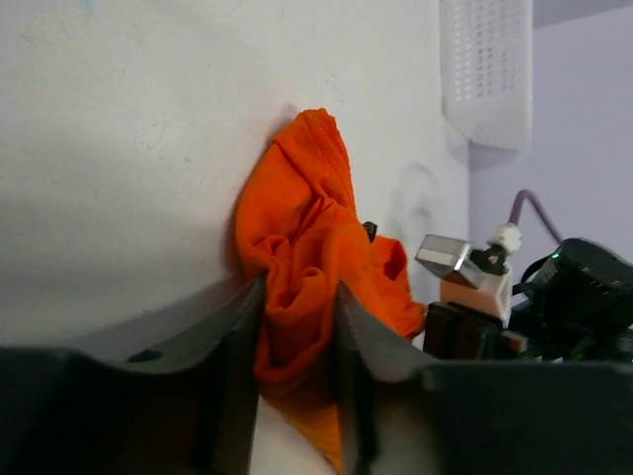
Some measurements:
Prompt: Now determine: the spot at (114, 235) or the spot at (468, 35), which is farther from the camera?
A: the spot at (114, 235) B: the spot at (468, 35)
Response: B

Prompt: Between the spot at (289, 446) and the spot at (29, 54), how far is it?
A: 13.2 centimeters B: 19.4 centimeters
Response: B

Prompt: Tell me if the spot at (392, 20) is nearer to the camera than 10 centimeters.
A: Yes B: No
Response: B

